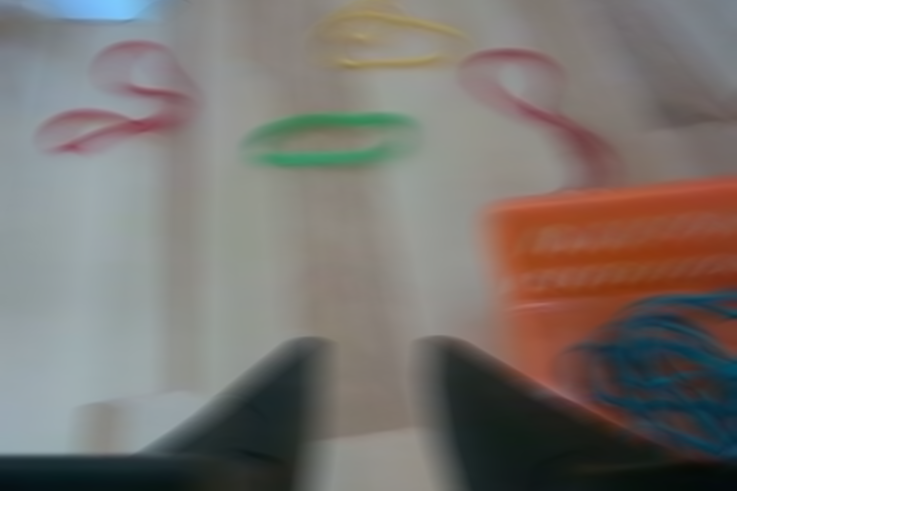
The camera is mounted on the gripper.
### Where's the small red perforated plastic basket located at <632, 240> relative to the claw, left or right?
right

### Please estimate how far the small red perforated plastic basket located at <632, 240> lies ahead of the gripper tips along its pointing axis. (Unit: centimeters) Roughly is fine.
6 cm

